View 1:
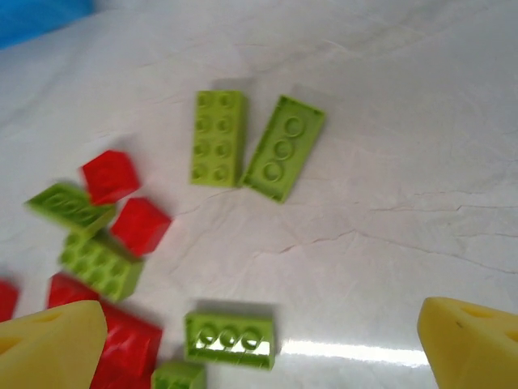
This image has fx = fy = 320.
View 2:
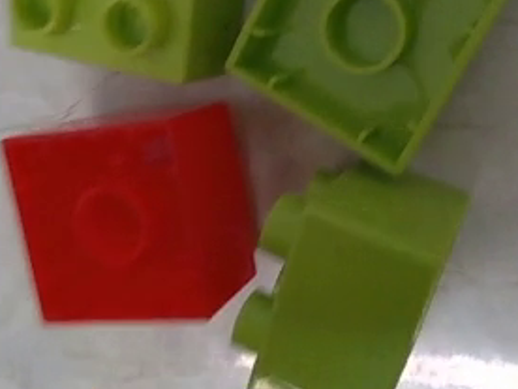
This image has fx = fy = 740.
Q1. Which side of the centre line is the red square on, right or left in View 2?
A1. Left.

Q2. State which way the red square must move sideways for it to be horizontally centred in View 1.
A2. Right.

